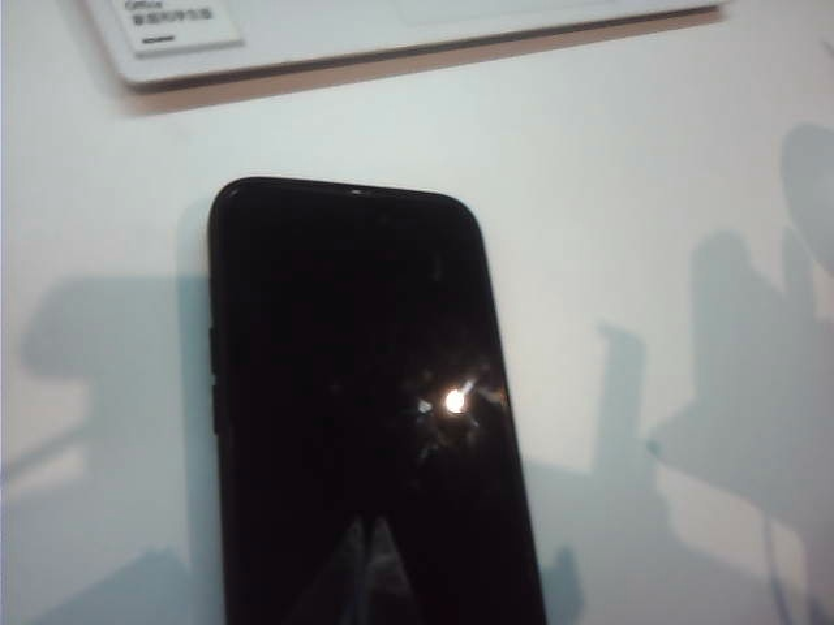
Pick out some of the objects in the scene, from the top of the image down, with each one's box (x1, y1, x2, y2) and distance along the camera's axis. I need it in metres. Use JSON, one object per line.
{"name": "silver laptop", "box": [87, 0, 722, 86], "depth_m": 0.159}
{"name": "black smartphone", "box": [208, 178, 546, 625], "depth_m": 0.150}

